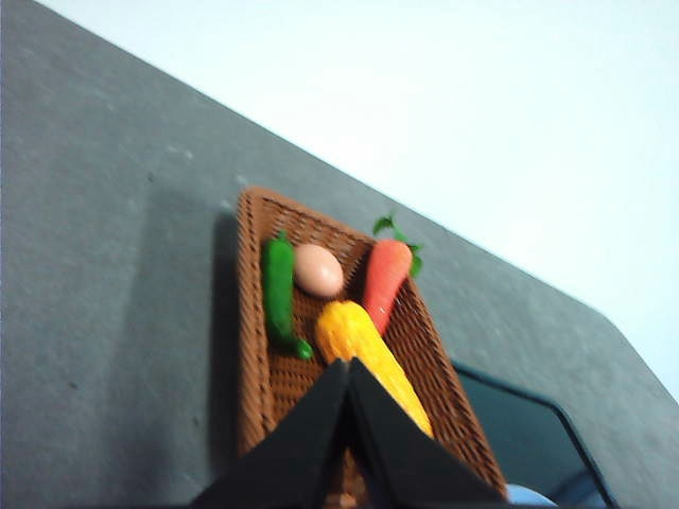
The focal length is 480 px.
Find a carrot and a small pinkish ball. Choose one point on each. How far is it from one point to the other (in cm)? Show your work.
Carrot: at (384, 280), depth ≈ 45.8 cm
Small pinkish ball: at (316, 270), depth ≈ 43.0 cm
Gap across the image ≈ 6.4 cm
Depth gap = 45.8 − 43.0 = 2.8 cm
Straight-line distance = √(gap across the image² + depth gap²) = √(6.4² + 2.8²) = 7.0 cm
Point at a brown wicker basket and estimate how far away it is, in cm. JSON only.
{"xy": [256, 351], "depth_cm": 28.4}
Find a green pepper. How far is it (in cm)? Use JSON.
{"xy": [281, 294], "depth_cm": 38.3}
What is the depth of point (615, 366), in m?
0.92
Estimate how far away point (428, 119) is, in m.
0.80
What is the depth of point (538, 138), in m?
0.86
